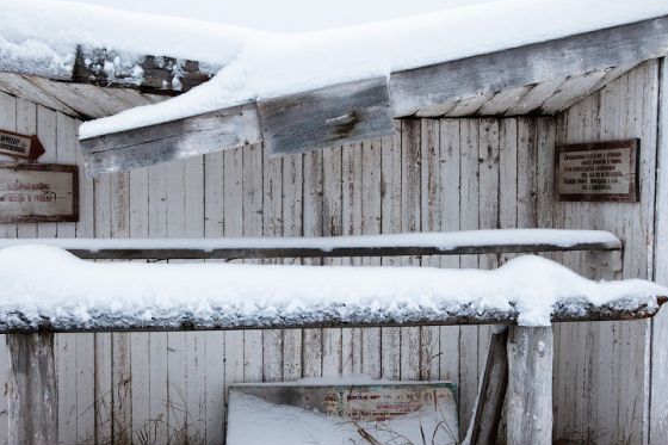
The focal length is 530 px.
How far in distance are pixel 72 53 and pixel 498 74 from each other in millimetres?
2191

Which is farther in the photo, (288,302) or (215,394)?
(215,394)

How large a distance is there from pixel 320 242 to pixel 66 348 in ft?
6.53

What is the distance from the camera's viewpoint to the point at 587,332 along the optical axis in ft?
12.8

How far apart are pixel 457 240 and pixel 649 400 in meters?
1.47

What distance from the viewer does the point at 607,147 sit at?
3617 millimetres

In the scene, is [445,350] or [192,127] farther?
[445,350]

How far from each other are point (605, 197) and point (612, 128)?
461 millimetres

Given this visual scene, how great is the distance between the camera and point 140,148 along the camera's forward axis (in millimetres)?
2485

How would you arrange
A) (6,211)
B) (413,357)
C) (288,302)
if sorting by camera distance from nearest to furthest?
(288,302) < (6,211) < (413,357)

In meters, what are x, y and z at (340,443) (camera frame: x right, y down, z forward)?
(0.04, 1.52, 3.63)

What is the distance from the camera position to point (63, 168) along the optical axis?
362 cm

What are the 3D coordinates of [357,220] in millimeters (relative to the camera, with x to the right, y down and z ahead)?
(176, -19, 4077)

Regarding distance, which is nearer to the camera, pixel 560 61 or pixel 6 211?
pixel 560 61

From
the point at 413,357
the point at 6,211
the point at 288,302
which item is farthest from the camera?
the point at 413,357

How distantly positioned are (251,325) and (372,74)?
1.32 m

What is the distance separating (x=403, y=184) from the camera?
13.5 feet

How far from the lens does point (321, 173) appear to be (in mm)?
4036

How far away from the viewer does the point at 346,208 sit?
4.06m

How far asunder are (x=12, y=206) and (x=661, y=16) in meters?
4.09

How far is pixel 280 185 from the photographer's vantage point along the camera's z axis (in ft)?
13.1

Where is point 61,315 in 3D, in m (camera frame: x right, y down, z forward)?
(-1.10, 0.38, 2.06)

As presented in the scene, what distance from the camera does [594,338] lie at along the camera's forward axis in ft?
12.5
